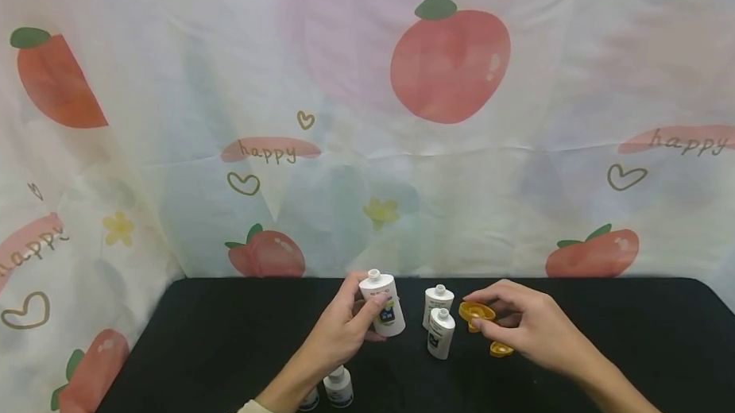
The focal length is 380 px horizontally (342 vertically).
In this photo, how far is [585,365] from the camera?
38.4 cm

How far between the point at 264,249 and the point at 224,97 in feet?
1.033

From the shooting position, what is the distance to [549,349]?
1.315ft

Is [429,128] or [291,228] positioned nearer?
[429,128]

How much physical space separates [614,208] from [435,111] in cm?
35.7

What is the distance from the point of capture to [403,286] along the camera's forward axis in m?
0.729

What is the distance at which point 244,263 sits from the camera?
73.5 cm

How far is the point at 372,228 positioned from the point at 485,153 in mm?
227

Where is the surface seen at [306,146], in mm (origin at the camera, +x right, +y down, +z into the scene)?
(-95, -102, 595)

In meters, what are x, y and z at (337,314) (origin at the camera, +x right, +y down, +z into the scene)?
(-0.035, 0.140, 0.438)

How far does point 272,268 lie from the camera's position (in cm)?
74.8

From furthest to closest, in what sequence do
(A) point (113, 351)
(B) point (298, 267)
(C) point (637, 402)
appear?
(B) point (298, 267)
(A) point (113, 351)
(C) point (637, 402)

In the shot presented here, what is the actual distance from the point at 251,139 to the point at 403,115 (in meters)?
0.232

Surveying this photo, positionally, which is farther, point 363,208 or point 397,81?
point 363,208

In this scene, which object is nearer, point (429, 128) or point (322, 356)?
point (322, 356)

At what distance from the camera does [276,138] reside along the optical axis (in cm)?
58.1

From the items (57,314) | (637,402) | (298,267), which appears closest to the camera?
(637,402)

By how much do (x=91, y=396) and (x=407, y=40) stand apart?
703mm

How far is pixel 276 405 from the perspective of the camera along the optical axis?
381 mm

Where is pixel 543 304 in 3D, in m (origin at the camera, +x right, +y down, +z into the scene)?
(0.195, 0.121, 0.429)

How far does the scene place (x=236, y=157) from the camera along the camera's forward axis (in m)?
0.609

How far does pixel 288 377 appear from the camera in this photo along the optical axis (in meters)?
0.397

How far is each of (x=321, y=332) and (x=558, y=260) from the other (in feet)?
1.591
